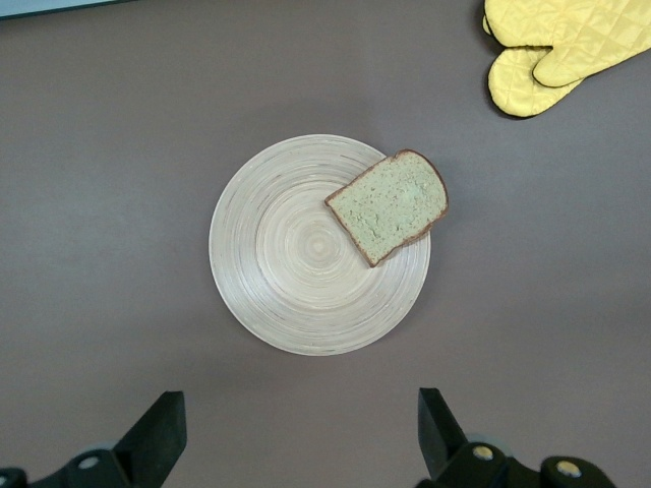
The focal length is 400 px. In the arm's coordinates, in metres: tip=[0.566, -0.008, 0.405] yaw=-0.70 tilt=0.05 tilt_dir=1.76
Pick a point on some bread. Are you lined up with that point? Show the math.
Bread: at (392, 203)
Where the gripper would land: (332, 275)
Gap right in the picture ≈ 0.081 m
Gap up in the picture ≈ 0.098 m
Picture right, in the arm's axes = (cos(yaw), sin(yaw)) = (cos(-0.70), sin(-0.70)) = (0.765, -0.644)
Picture up, in the arm's axes = (-sin(yaw), cos(yaw)) = (0.644, 0.765)
Move = gap right × picture right + gap up × picture up = 0.081 × (0.765, -0.644) + 0.098 × (0.644, 0.765) = (0.125, 0.023) m
New position = tip + move = (0.566, -0.008) + (0.125, 0.023) = (0.691, 0.015) m
Length of the move = √(0.125² + 0.023²) = 0.127 m
Lined up (within 0.02 m)? 0.127 ≥ 0.02, so no
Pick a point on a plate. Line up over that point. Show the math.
Plate: at (295, 280)
Where the gripper would land: (332, 275)
Gap right in the picture ≈ -0.054 m
Gap up in the picture ≈ -0.006 m
Picture right, in the arm's axes = (cos(yaw), sin(yaw)) = (cos(-0.70), sin(-0.70)) = (0.765, -0.644)
Picture up, in the arm's axes = (-sin(yaw), cos(yaw)) = (0.644, 0.765)
Move = gap right × picture right + gap up × picture up = -0.054 × (0.765, -0.644) + (-0.006) × (0.644, 0.765) = (-0.045, 0.030) m
New position = tip + move = (0.566, -0.008) + (-0.045, 0.030) = (0.521, 0.022) m
Length of the move = √((-0.045)² + 0.030²) = 0.054 m
Lined up already (within 0.02 m)? 0.054 ≥ 0.02, so no
